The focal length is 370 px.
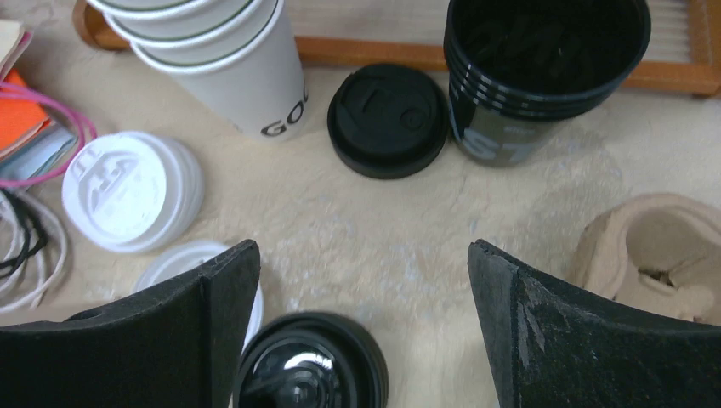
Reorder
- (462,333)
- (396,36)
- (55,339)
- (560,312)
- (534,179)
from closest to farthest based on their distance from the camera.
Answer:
1. (55,339)
2. (560,312)
3. (462,333)
4. (534,179)
5. (396,36)

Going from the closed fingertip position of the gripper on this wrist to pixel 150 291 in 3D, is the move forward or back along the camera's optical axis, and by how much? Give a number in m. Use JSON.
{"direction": "back", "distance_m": 0.056}

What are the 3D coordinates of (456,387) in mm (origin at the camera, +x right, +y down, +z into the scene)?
(55, 110, 228)

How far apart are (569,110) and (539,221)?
10.5cm

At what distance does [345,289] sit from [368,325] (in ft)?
0.09

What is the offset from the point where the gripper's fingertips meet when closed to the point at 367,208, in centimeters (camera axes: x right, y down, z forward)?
(0.2, -1.6, 11.7)

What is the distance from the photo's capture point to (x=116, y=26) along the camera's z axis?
0.17m

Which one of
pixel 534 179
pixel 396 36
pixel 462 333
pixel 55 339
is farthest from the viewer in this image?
pixel 396 36

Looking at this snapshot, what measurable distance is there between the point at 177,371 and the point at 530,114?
16.6cm

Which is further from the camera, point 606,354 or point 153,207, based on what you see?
point 153,207

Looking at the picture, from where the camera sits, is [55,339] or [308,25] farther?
[308,25]

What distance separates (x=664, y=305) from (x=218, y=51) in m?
0.27

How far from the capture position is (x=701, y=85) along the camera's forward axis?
0.24m

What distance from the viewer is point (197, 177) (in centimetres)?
27.7

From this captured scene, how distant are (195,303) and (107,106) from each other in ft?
1.01

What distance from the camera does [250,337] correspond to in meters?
0.24

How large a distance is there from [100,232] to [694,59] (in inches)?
17.51

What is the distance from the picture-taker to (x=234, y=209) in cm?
27.6

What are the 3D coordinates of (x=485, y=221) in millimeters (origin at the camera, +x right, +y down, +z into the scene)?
(82, 8, 256)

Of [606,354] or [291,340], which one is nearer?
[606,354]

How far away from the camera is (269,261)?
0.861 ft

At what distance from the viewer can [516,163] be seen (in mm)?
247

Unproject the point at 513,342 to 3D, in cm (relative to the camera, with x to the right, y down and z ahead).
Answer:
(4.1, 3.8, 10.4)

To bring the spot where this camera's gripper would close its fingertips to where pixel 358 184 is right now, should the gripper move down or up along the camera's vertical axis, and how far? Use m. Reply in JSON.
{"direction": "up", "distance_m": 0.034}

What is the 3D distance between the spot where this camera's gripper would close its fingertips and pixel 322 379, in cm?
9.1

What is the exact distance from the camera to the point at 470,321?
0.24m

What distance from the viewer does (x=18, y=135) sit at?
28.3cm
